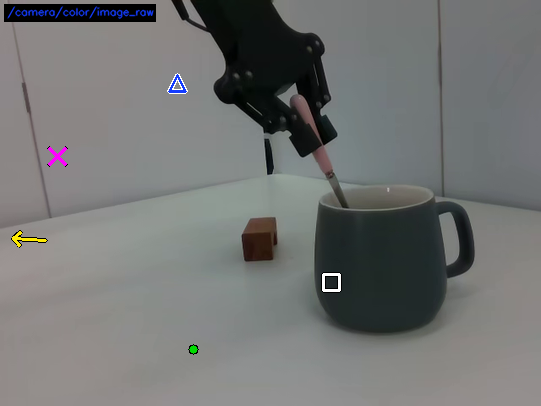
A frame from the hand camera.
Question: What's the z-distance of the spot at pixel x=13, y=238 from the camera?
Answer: 692 millimeters

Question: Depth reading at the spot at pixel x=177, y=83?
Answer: 890 millimeters

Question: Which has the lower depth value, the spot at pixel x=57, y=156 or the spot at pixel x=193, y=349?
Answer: the spot at pixel x=193, y=349

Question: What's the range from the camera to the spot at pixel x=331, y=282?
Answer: 349 millimeters

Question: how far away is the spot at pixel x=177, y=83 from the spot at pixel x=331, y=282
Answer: 637 millimeters

